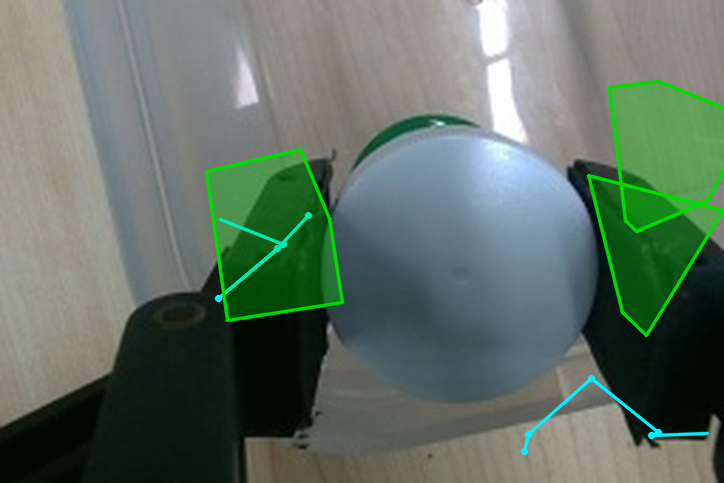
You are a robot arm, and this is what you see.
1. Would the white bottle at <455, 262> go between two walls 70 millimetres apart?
yes
